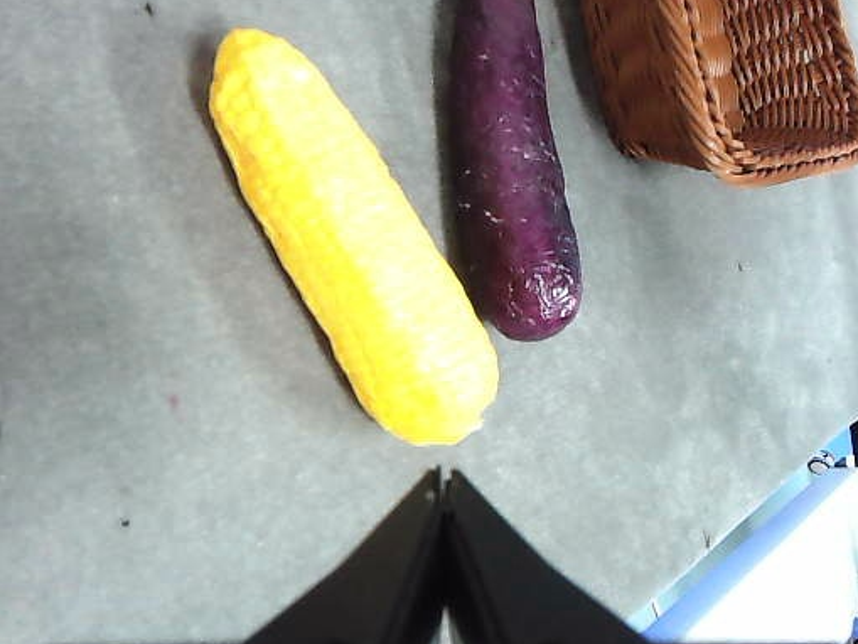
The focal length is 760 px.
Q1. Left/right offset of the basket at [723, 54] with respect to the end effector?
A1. right 159 mm

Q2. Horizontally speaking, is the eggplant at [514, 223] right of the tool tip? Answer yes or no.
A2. yes

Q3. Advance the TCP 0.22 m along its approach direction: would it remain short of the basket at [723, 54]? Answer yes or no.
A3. yes

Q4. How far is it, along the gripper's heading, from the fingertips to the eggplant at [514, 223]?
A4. 148 mm

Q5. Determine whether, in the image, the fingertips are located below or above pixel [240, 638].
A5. above

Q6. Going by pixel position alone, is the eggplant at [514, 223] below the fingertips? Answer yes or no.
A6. no

